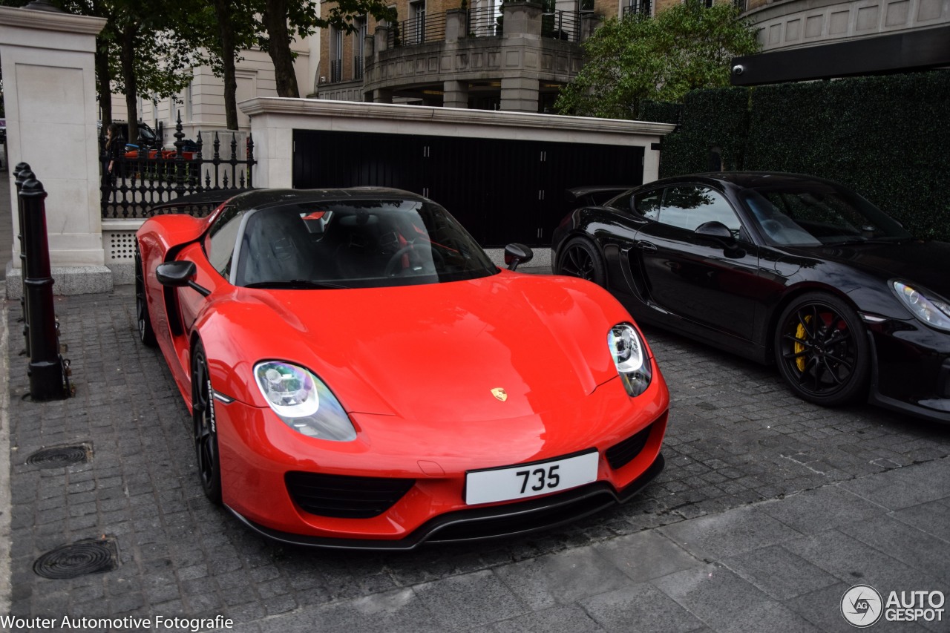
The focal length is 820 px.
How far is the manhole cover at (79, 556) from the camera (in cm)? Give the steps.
Edge pixels: (32, 567), (117, 551)
True size ~ 33.8 cm
Apparent size = sqrt((117 - 32)**2 + (567 - 551)**2) = 86 px
Depth = focal length * true size / apparent size = 820 * 33.8 / 86 = 322.3 cm
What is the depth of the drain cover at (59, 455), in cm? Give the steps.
Edge pixels: (26, 461), (91, 452)
True size ~ 34.6 cm
Apparent size = sqrt((91 - 26)**2 + (461 - 452)**2) = 66 px
Depth = focal length * true size / apparent size = 820 * 34.6 / 66 = 429.9 cm
